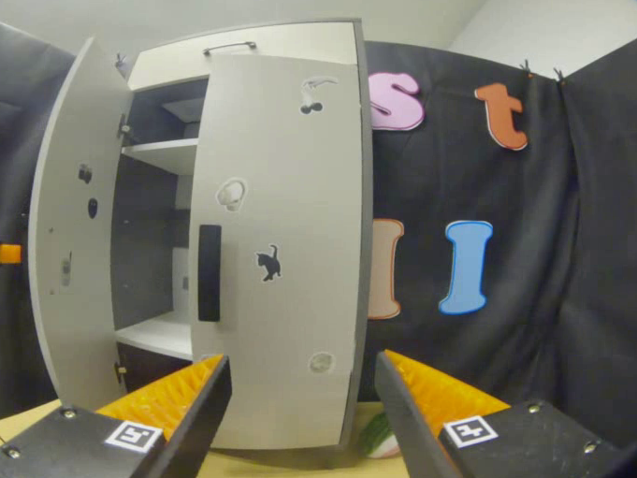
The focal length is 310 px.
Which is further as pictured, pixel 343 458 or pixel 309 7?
pixel 309 7

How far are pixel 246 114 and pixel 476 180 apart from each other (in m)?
0.679

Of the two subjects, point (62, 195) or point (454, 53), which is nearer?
point (62, 195)

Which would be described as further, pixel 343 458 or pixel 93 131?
pixel 343 458

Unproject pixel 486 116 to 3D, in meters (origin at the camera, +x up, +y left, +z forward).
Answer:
(0.437, -0.544, 0.774)

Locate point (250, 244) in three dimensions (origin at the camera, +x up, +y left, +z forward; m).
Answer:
(-0.010, 0.106, 0.456)

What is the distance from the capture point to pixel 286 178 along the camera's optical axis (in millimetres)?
456

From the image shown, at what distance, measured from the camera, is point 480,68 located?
30.43 inches

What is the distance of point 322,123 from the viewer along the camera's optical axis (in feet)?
1.497

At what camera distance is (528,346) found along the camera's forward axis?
2.590 feet

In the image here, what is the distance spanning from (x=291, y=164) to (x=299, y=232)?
0.123m

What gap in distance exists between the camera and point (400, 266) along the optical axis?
2.670 feet

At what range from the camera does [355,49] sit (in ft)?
1.516

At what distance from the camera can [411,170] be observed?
0.799m

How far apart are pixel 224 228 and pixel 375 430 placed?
62.9cm

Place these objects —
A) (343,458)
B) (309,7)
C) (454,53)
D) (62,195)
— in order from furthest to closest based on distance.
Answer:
(309,7) → (454,53) → (343,458) → (62,195)

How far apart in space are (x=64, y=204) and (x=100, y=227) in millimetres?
109

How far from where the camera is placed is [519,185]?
2.554 feet

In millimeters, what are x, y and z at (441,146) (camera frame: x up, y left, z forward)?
(304, -362, 789)

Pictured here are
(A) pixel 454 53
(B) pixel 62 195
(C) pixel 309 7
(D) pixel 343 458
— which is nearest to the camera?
(B) pixel 62 195

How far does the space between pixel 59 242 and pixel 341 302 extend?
47.1 cm

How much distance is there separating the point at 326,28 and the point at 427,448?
2.262 ft

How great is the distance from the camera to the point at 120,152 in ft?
1.601
